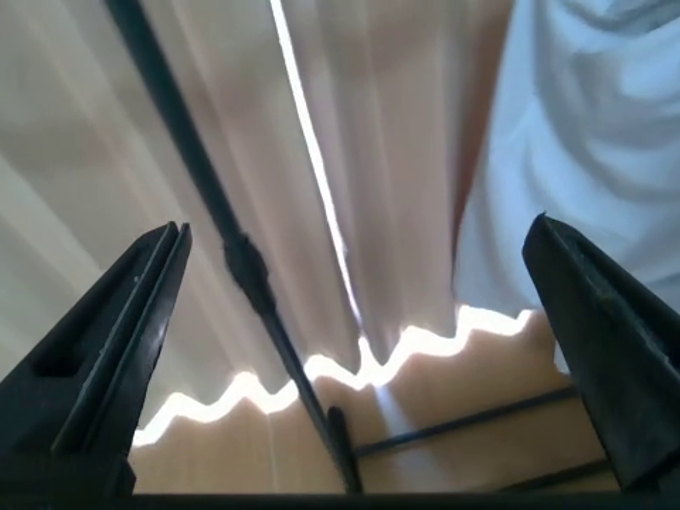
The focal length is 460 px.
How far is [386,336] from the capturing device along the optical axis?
95.0 centimetres

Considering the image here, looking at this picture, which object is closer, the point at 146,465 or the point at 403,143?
the point at 403,143

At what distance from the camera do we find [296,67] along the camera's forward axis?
0.469 meters

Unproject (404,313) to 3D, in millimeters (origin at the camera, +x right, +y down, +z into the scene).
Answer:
(126, 117, 923)

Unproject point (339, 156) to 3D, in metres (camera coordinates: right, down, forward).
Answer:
(-0.003, -0.124, 0.574)

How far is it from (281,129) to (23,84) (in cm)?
25.8

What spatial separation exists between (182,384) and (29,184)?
55.5cm

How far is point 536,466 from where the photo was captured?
36.94 inches

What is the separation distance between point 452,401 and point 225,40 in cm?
87.5

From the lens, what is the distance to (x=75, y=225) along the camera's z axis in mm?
568

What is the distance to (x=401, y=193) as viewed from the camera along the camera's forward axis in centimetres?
66.8

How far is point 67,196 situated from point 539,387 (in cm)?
98.2

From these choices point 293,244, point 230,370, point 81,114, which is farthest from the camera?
point 230,370

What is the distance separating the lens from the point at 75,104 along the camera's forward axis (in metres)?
0.444

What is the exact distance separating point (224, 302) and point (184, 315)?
0.284ft

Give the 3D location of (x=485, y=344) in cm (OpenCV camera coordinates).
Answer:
(34.0, 21.2, 109.3)

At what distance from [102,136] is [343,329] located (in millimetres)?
537

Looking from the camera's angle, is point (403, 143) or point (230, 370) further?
point (230, 370)

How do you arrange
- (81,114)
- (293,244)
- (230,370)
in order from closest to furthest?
(81,114), (293,244), (230,370)

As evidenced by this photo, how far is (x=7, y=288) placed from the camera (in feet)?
2.060

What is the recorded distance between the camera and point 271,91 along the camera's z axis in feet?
1.585

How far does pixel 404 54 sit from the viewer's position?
1.664 ft

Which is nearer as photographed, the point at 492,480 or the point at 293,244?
the point at 293,244
